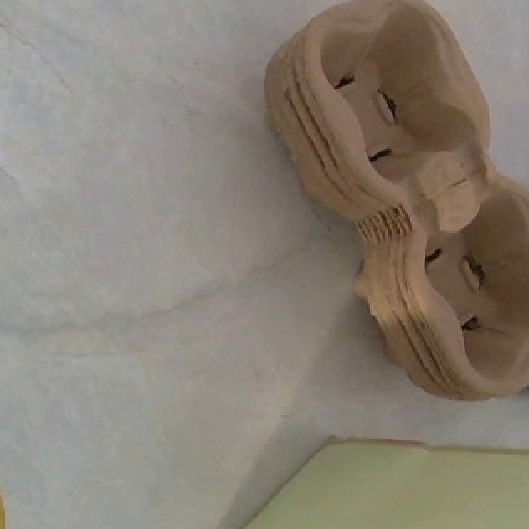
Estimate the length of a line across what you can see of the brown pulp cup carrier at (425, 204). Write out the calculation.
True size ≈ 21.0 cm
Endpoints: (328, 10), (518, 390)
Size in pixels = √((518 - 328)² + (390 - 10)²) = 425 px
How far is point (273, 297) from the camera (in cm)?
35.9
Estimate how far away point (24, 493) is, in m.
0.276
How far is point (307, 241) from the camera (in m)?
0.378
